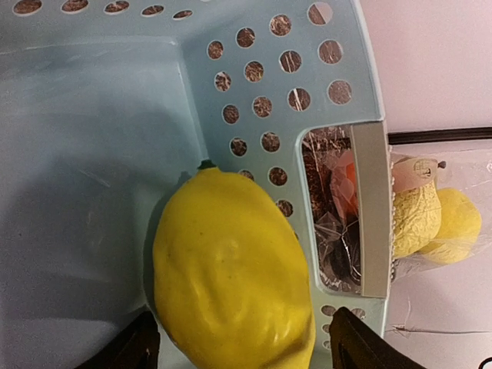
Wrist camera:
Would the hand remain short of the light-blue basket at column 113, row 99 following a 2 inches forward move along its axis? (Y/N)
N.

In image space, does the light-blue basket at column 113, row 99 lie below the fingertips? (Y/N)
N.

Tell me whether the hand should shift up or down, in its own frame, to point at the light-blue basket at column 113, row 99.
Up.

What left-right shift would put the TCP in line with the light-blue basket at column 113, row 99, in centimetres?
5.0 centimetres left.

